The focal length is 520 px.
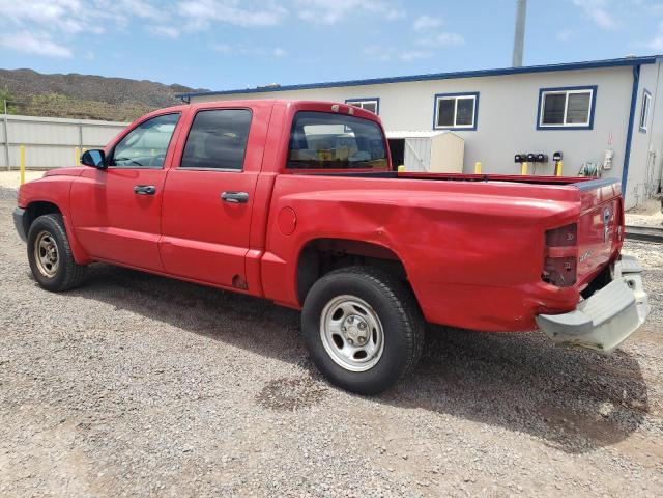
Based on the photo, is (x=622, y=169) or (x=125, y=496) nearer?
(x=125, y=496)

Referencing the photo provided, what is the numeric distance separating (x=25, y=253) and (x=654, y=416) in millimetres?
7354

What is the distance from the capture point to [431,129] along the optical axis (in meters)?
17.5

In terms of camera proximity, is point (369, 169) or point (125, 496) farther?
point (369, 169)

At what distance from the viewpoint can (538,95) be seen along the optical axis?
606 inches

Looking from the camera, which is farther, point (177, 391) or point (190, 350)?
point (190, 350)

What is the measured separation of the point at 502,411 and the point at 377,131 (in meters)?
2.81

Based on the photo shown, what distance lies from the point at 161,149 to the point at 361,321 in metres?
2.37

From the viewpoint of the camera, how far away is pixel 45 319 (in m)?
4.48

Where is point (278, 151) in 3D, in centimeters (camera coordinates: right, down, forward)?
(-38, -69, 369)

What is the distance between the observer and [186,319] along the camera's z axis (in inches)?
182

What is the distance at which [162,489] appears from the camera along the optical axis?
2367 mm

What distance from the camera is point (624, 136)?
567 inches

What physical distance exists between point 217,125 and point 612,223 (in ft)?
9.88

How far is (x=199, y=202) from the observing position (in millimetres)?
3961

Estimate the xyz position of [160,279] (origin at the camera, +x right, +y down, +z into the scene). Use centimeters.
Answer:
(-194, 35, 584)

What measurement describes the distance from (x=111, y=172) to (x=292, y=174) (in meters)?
1.97

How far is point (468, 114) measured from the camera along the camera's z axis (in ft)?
55.1

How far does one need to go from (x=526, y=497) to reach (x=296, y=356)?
1.94 metres

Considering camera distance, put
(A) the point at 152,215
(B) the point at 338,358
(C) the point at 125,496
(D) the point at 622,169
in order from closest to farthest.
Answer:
(C) the point at 125,496 < (B) the point at 338,358 < (A) the point at 152,215 < (D) the point at 622,169

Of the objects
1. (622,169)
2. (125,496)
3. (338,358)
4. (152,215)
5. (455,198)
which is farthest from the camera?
(622,169)

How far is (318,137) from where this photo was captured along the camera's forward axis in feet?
13.4

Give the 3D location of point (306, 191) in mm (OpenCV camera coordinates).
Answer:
(-168, -380, 3412)
